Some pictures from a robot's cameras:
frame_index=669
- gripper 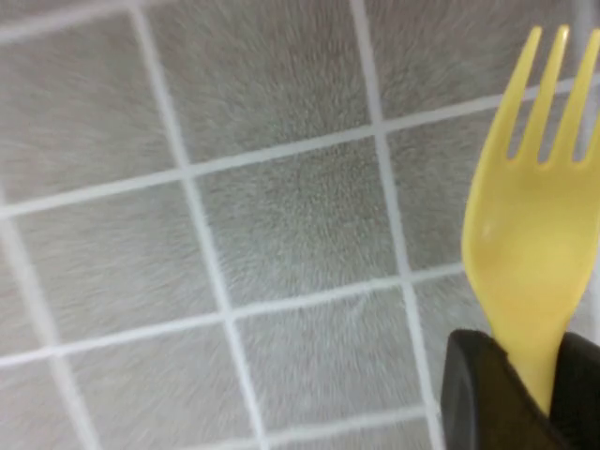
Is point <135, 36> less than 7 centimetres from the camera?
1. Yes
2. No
2
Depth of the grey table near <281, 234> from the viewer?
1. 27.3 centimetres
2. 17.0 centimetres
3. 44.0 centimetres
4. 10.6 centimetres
2
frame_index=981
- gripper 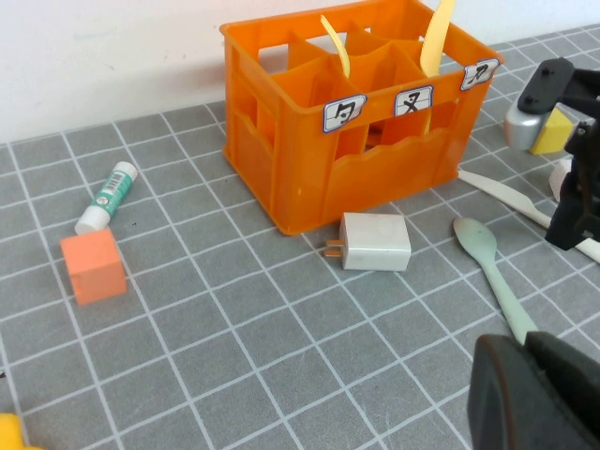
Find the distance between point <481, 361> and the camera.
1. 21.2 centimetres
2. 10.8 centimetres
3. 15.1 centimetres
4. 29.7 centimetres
2
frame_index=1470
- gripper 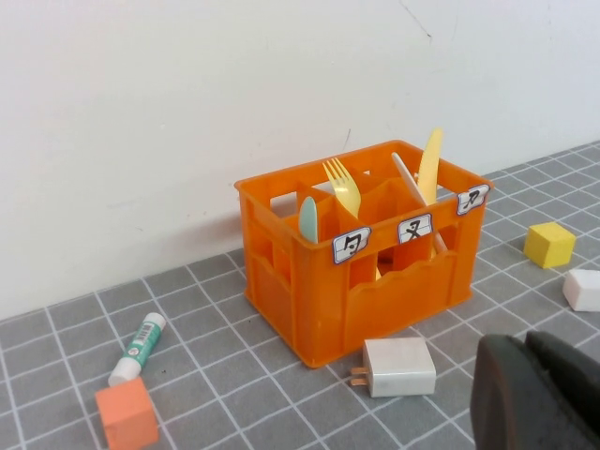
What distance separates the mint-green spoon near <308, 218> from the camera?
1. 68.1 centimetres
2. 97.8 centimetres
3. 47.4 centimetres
3
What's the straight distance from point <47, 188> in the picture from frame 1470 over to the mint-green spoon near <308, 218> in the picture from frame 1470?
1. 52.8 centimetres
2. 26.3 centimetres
2
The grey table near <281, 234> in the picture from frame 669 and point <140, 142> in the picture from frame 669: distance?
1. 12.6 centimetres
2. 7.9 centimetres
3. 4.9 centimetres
3
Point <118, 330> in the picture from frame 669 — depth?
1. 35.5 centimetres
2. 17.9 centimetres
2
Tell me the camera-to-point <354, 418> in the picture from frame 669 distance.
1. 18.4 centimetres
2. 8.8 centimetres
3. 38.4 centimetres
1
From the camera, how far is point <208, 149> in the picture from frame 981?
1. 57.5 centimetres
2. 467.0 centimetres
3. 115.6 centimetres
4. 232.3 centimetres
1
